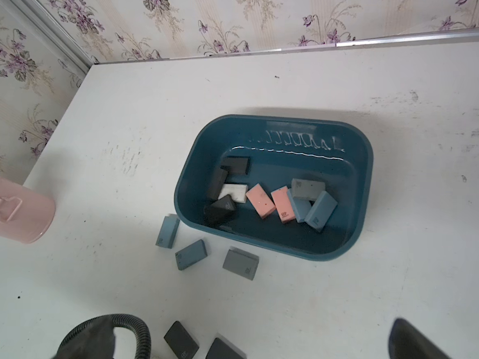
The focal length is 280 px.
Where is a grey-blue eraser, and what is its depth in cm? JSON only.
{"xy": [192, 253], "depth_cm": 39.6}
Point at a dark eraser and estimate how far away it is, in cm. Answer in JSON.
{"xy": [181, 343], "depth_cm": 34.9}
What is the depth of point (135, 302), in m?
0.40
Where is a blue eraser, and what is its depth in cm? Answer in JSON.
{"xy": [318, 215], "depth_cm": 34.9}
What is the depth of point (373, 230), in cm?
34.0
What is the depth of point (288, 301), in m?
0.34
